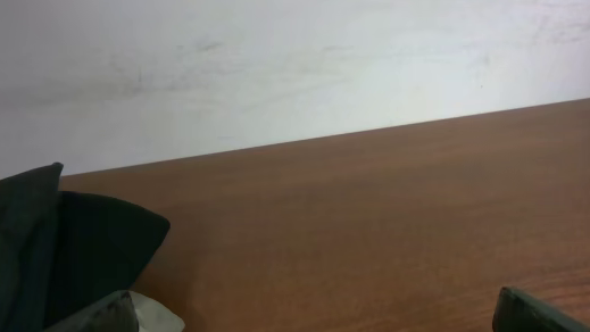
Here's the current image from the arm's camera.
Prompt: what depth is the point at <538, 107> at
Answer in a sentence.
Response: The depth of the point at <538, 107> is 65.9 centimeters.

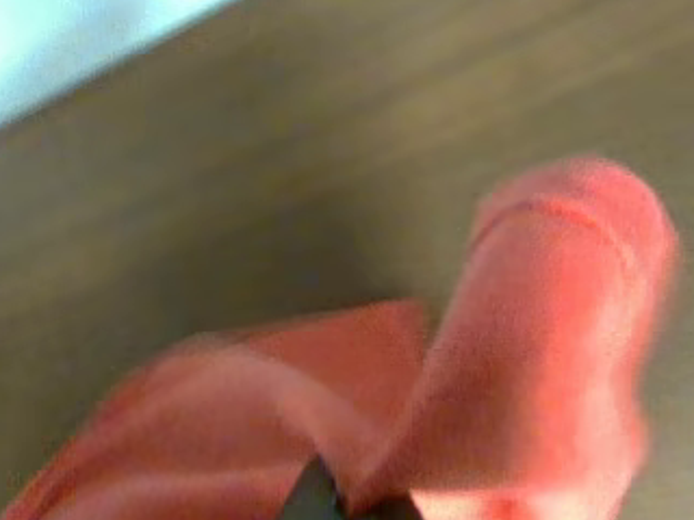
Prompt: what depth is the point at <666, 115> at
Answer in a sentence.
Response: The depth of the point at <666, 115> is 34.7 centimeters.

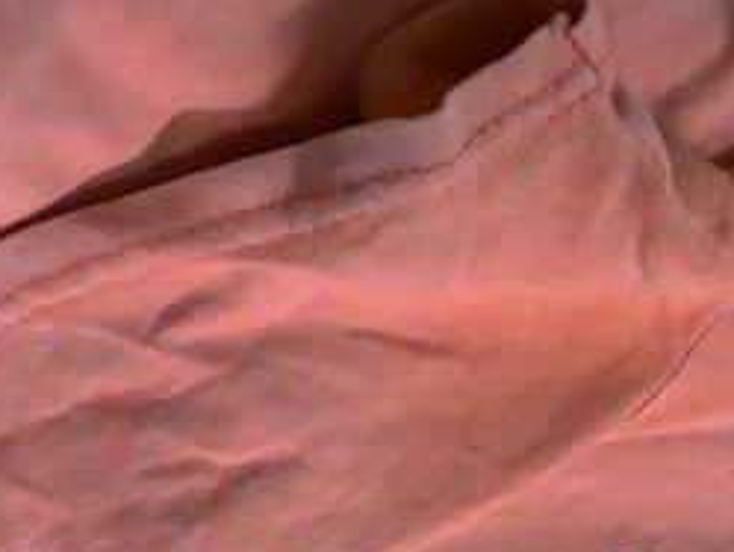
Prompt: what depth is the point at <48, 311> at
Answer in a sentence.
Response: The depth of the point at <48, 311> is 16.3 centimeters.

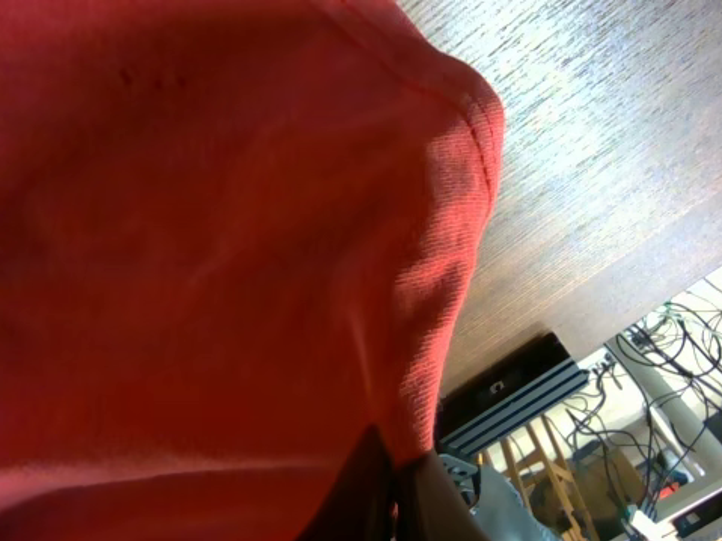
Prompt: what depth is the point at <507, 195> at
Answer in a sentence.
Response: The depth of the point at <507, 195> is 20.9 centimeters.

